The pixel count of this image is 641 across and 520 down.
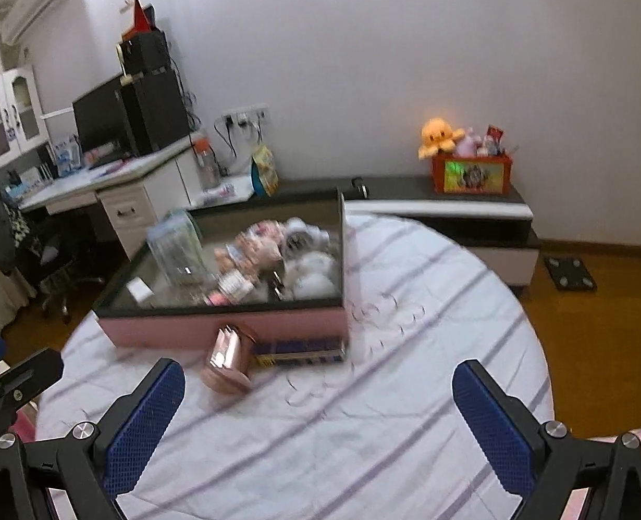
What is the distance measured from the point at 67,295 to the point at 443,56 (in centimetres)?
245.5

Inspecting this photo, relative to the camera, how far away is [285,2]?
1053 millimetres

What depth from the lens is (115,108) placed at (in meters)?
1.30

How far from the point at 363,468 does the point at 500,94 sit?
4.787 feet

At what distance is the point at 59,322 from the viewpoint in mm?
1494

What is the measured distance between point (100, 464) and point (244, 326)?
230 mm

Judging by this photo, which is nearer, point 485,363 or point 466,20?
point 485,363

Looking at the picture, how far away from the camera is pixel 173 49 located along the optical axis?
1.24 metres

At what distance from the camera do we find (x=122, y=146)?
57.02 inches

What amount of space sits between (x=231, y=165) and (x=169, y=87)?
1.724ft

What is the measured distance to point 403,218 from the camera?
1.14 metres

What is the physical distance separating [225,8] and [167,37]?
1.175 feet

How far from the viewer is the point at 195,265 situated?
15.03 inches

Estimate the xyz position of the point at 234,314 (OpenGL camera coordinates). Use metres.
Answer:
(-0.076, -0.048, -0.275)

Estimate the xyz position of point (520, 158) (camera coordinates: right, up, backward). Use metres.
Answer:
(0.924, 0.478, -1.228)

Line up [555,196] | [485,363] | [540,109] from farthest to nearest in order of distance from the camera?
[555,196]
[540,109]
[485,363]

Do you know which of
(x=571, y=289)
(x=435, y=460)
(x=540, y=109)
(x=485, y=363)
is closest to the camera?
(x=435, y=460)

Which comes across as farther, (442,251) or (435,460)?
(442,251)

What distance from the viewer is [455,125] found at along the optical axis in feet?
4.05

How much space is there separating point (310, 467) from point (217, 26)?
1638 millimetres

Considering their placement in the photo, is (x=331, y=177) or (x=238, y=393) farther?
(x=331, y=177)

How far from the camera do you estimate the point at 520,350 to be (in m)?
0.24

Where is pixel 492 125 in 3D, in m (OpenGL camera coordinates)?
(0.760, 0.602, -1.185)
